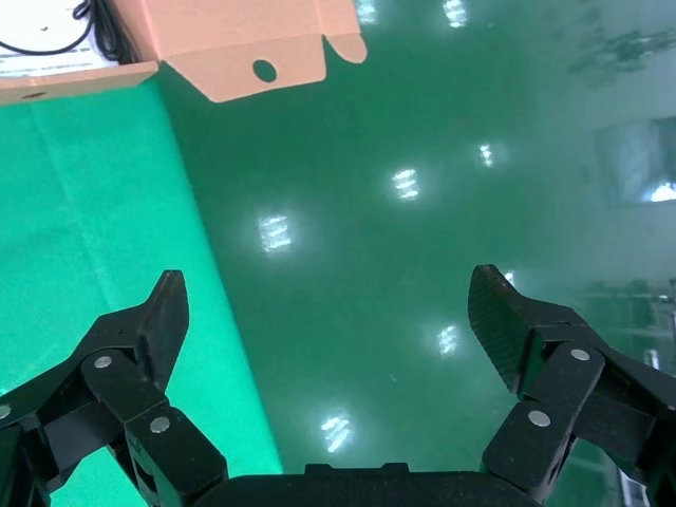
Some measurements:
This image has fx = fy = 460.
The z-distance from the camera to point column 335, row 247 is 53 cm.
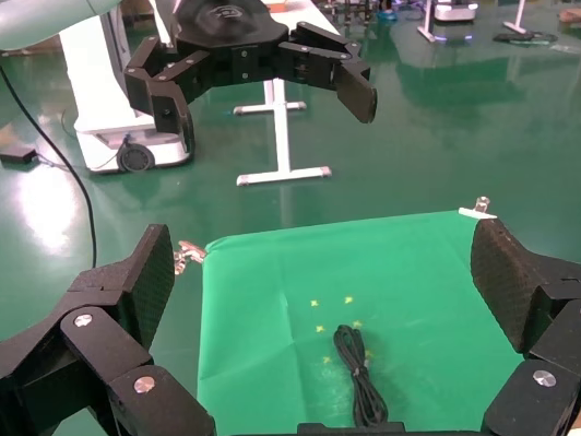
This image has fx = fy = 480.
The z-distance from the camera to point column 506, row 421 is 7 cm.
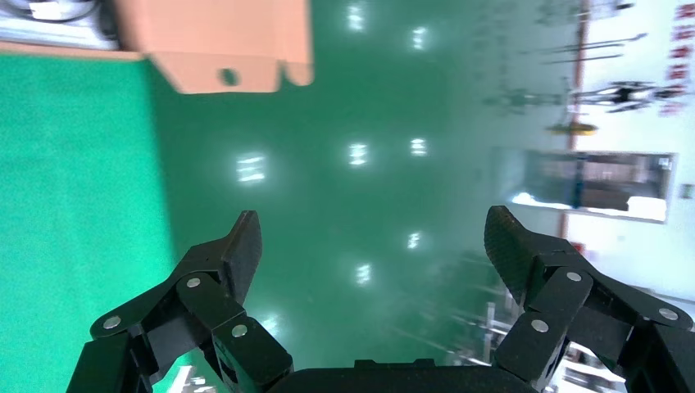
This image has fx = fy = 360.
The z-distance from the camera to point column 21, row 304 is 35 cm.
